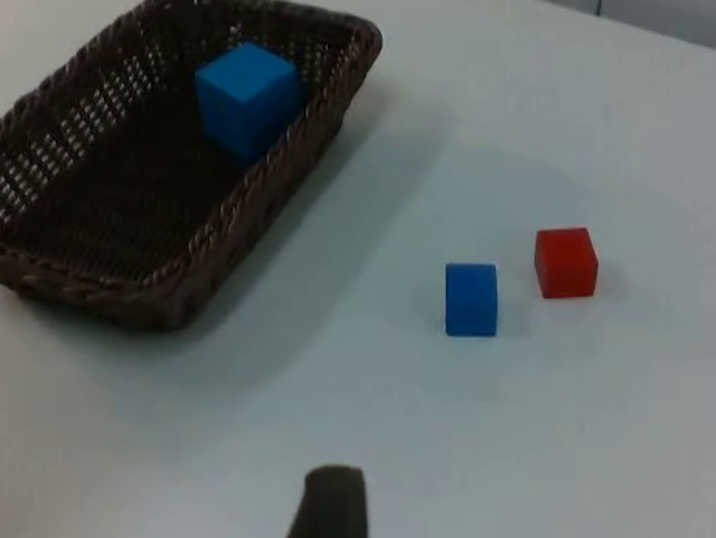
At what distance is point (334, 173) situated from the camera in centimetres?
65.1

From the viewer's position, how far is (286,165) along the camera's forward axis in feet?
1.856

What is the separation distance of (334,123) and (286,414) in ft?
0.713

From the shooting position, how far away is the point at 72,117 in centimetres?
63.1

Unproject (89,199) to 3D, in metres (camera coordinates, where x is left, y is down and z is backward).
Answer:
(0.179, -0.046, -0.622)

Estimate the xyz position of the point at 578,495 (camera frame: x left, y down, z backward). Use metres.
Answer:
(-0.106, 0.110, -0.468)

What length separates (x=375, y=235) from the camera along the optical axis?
1.984ft

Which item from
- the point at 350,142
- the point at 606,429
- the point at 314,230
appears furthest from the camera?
the point at 350,142

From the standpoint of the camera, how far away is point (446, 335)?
544mm

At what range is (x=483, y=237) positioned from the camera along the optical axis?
0.601 meters

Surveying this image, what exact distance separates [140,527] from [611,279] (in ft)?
0.996

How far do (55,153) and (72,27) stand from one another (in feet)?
0.743

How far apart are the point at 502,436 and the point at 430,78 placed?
33.0 cm

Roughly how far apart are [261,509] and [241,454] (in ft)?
0.114

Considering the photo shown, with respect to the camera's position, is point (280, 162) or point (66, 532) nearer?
point (66, 532)

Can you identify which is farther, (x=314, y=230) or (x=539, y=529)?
(x=314, y=230)

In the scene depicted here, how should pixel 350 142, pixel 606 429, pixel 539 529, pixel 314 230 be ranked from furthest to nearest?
1. pixel 350 142
2. pixel 314 230
3. pixel 606 429
4. pixel 539 529

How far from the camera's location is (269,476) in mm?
479

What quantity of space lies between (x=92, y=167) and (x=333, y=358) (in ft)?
0.770

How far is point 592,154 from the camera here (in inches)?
25.76

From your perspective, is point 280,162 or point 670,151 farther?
point 670,151

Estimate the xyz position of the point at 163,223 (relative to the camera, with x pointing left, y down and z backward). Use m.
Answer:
(0.125, -0.030, -0.603)

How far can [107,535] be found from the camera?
45.8 cm
